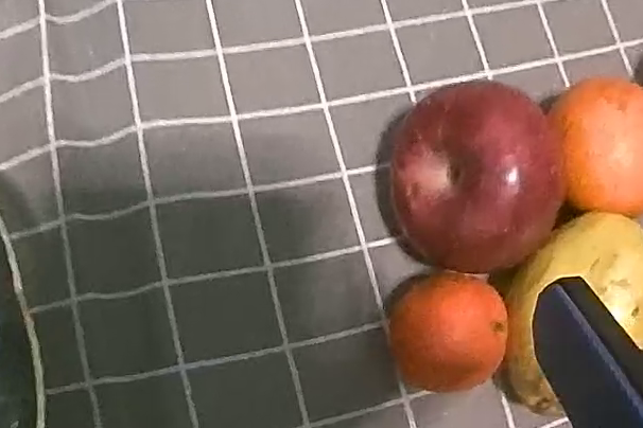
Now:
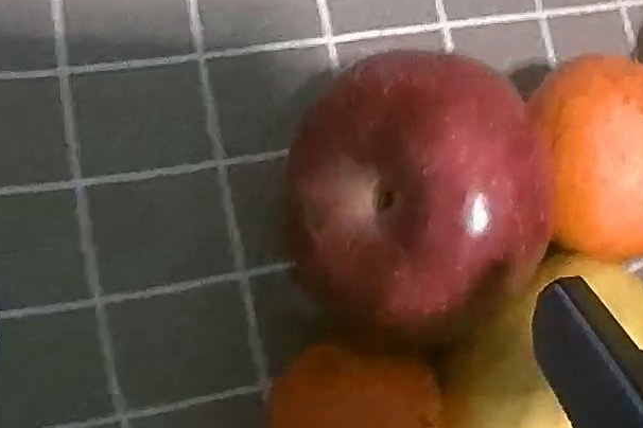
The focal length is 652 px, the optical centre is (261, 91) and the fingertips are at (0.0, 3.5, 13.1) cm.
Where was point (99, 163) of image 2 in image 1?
[263, 176]
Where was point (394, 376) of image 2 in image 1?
[471, 293]
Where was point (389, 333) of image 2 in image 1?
[463, 261]
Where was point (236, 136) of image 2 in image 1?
[352, 155]
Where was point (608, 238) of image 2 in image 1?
[607, 198]
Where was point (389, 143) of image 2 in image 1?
[454, 141]
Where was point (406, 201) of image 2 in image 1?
[467, 177]
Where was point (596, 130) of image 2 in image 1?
[590, 122]
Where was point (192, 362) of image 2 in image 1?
[333, 306]
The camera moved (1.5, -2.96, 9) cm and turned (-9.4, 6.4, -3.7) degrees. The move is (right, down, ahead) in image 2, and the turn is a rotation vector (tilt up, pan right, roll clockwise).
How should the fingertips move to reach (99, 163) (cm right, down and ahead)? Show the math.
Match in image 1: (263, 176)
Lens distortion: small
Without the rotation = (263, 176) rotated by (9.4, -6.4, 3.7) degrees = (188, 66)
Disparity in y = 66 - 163 = -97 px
Pixels from centre = 66 - 91 = -25 px
Depth = (focal length * move down - pixels from centre * move ahead) / disparity = (652 * (-2.96) - (-25) * 9) / (-97) = (-1929.92 - (-225)) / (-97) = -1704.92 / (-97) = 17.6 cm
Right of the camera: about -4.5 cm
Down from the camera: about 2.0 cm
Offset = (right, down, depth) - fingertips = (-4.5, 2.0, 17.6) - (0.0, 3.5, 13.1) = (-4.5, -1.5, 4.5) cm
Would closing now pinch that exact spot? no
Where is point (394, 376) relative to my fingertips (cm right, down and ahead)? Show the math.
Match in image 1: (471, 293)
Lens distortion: noticeable, but triangulation still works here
Without the rotation = (471, 293) rotated by (9.4, -6.4, 3.7) degrees = (378, 186)
Disparity in y = 186 - 376 = -190 px
Pixels from centre = 186 - 91 = 95 px
Depth = (focal length * move down - pixels from centre * move ahead) / disparity = (652 * (-2.96) - 95 * 9) / (-190) = (-1929.92 - 855) / (-190) = -2784.92 / (-190) = 14.7 cm
Right of the camera: about 3.2 cm
Down from the camera: about 7.0 cm
Offset = (right, down, depth) - fingertips = (3.2, 7.0, 14.7) - (0.0, 3.5, 13.1) = (3.2, 3.5, 1.6) cm
Would closing now pinch that exact spot? no
